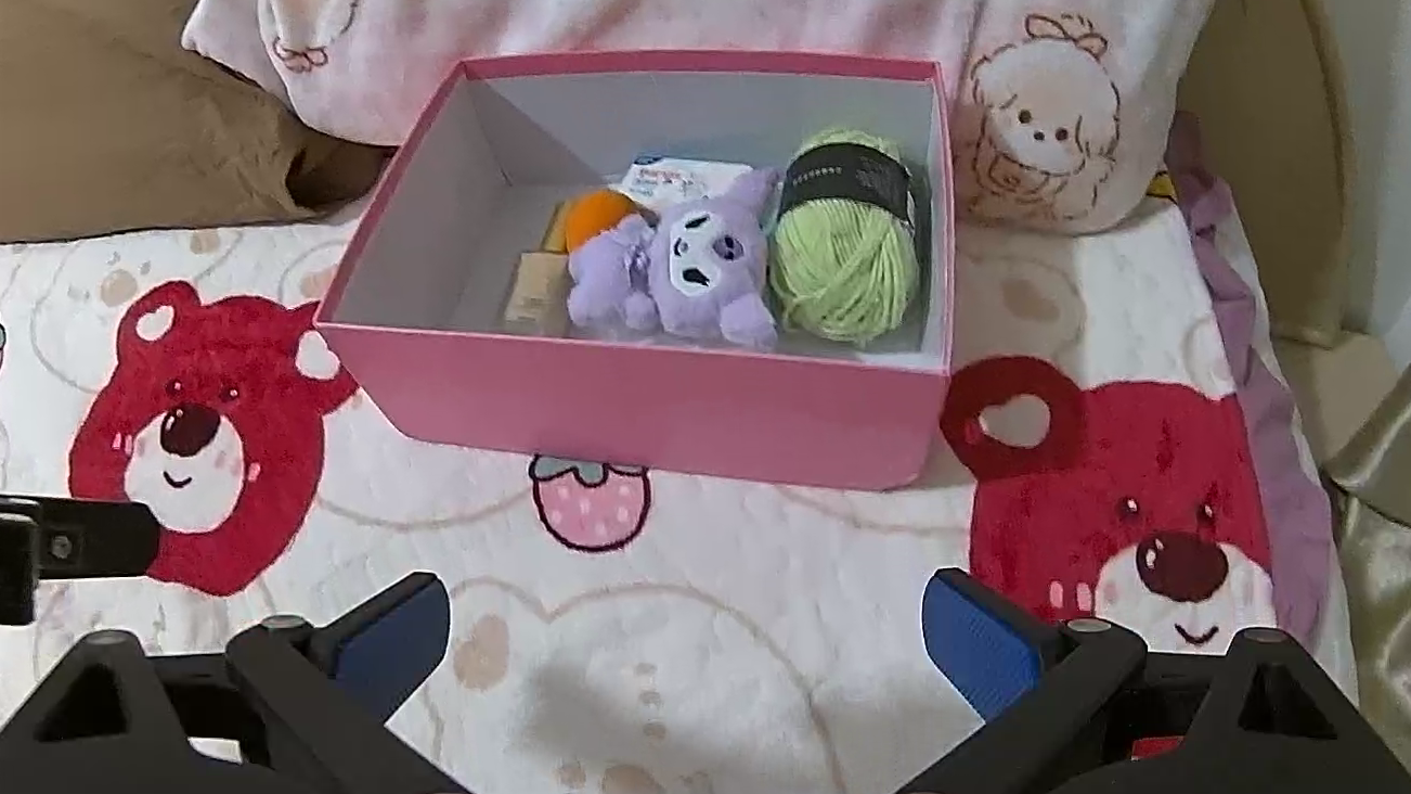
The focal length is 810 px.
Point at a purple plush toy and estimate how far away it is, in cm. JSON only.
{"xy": [688, 277], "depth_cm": 37.9}
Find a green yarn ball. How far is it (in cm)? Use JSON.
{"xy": [844, 271], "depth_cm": 37.9}
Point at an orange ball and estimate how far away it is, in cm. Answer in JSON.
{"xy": [604, 207], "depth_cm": 42.5}
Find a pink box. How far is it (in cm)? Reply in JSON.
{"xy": [514, 135], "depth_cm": 48.4}
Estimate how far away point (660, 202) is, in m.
0.446
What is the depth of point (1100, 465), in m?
0.361
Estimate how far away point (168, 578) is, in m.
0.385
